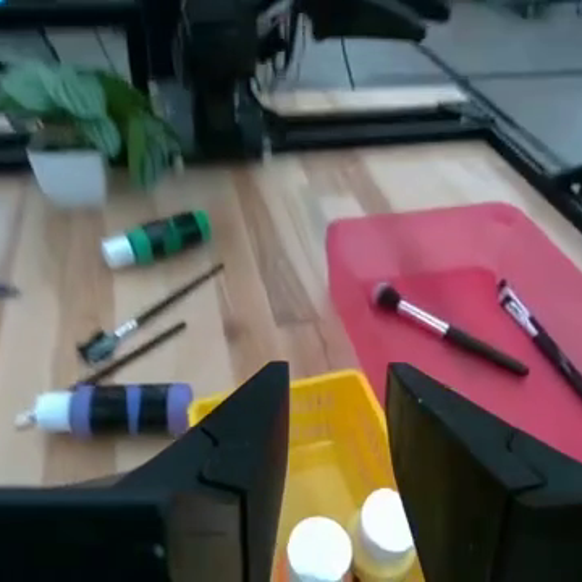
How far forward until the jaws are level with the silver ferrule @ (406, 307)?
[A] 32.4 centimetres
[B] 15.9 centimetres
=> A
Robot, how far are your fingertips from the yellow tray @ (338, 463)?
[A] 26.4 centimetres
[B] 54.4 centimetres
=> A
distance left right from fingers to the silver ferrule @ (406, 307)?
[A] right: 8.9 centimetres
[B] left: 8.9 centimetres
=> A
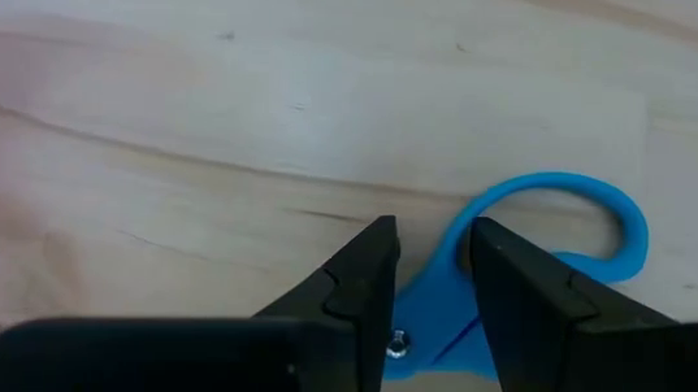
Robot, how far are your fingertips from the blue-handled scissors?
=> 2.1 centimetres.
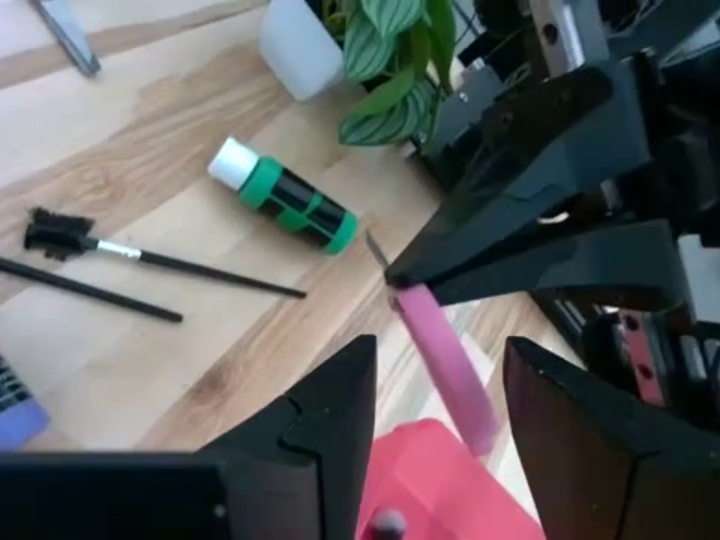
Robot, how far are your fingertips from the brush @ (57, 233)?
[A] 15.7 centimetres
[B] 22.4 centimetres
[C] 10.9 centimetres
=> B
